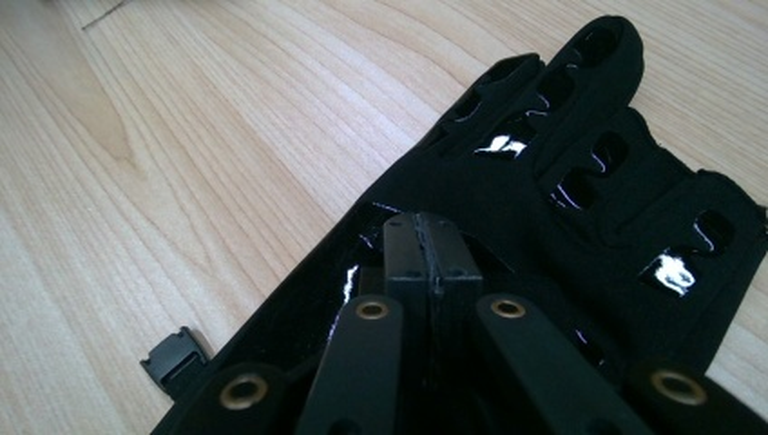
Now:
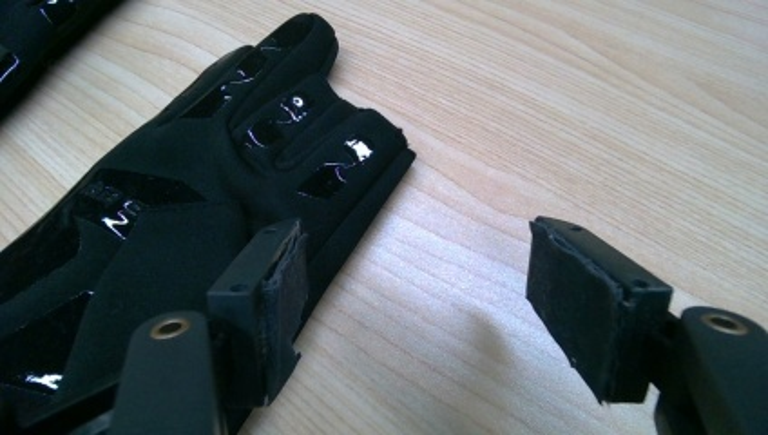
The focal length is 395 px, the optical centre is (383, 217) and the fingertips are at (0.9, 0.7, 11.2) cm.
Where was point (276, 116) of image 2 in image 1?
[585, 165]
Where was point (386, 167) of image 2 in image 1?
[744, 258]
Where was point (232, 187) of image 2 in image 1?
[549, 260]
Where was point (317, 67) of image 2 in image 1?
[624, 97]
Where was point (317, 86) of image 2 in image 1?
[632, 126]
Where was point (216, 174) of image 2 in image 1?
[526, 239]
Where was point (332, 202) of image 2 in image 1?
[686, 301]
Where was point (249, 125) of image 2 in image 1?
[558, 176]
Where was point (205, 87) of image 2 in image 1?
[495, 112]
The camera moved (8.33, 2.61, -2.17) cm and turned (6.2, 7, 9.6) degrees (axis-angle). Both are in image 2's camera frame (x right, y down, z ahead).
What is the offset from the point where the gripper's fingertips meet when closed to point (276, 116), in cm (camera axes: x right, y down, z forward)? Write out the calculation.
In image 1: (585, 165)
Lens distortion: small
With the camera's turn undone = (585, 165) rotated by (-6.2, -7, -9.6) degrees = (518, 182)
Shift in x = 518 − 276 = 242 px
Pixels from centre = 518 − 383 = 135 px
Depth = (focal length × move right − pixels from centre × move ahead) / shift = (395 × 8.33 − 135 × (-2.17)) / 242 = (3290.35 − (-292.95)) / 242 = 3583.3 / 242 = 14.8 cm
Right of the camera = (x − centre x) × depth / focal length = (276 − 383) × 14.8 / 395 = -4.0 cm
Down from the camera = (y − centre y) × depth / focal length = (116 − 217) × 14.8 / 395 = -3.8 cm
From the fingertips = (right, down, depth) − fingertips = (-4.0, -3.8, 14.8) − (0.9, 0.7, 11.2) = (-4.9, -4.5, 3.6) cm
Between the fingers? no
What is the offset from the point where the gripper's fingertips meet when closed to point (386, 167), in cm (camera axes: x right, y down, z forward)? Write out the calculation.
In image 1: (744, 258)
Lens distortion: small
With the camera's turn undone = (744, 258) rotated by (-6.2, -7, -9.6) degrees = (672, 243)
Shift in x = 672 − 386 = 286 px
Pixels from centre = 672 − 383 = 289 px
Depth = (focal length × move right − pixels from centre × move ahead) / shift = (395 × 8.33 − 289 × (-2.17)) / 286 = (3290.35 − (-627.13)) / 286 = 3917.48 / 286 = 13.7 cm
Right of the camera = (x − centre x) × depth / focal length = (386 − 383) × 13.7 / 395 = 0.1 cm
Down from the camera = (y − centre y) × depth / focal length = (167 − 217) × 13.7 / 395 = -1.7 cm
From the fingertips = (right, down, depth) − fingertips = (0.1, -1.7, 13.7) − (0.9, 0.7, 11.2) = (-0.8, -2.4, 2.5) cm
Between the fingers? no
